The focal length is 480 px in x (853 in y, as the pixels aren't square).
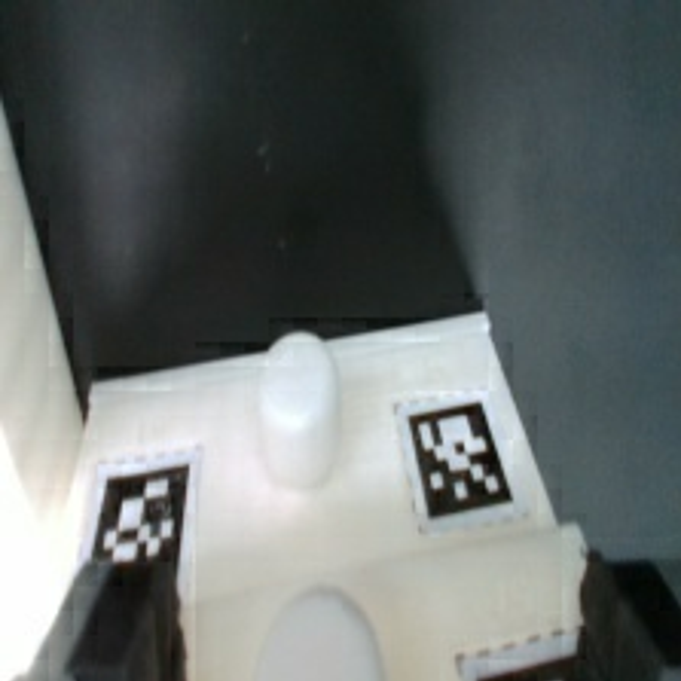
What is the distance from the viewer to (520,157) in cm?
12.9

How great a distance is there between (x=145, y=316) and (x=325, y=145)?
0.181 ft

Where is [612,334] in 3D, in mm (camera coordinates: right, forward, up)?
(87, 155, 1)

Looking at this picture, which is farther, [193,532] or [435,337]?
[435,337]

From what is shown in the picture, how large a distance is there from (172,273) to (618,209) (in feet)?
0.41

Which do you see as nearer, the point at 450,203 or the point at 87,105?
the point at 87,105

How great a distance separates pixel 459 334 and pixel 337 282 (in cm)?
3.8

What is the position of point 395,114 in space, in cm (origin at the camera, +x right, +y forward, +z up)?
(1.4, 12.1, 3.2)

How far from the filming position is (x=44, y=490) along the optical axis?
119mm

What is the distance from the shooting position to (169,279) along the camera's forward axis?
12.8 cm

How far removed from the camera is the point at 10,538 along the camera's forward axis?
0.365 feet

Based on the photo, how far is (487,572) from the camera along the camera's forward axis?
0.11 metres

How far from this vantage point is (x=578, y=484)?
0.18 m

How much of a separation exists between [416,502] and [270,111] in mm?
65

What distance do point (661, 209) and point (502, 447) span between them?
65 mm

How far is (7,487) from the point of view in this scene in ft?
0.35

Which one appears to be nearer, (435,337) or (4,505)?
(4,505)

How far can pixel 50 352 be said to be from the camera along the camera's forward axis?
125 mm

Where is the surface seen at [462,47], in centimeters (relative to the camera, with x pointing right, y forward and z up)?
(3.0, 11.7, 4.0)

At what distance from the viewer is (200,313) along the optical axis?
13.3 cm

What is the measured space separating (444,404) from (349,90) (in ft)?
0.18
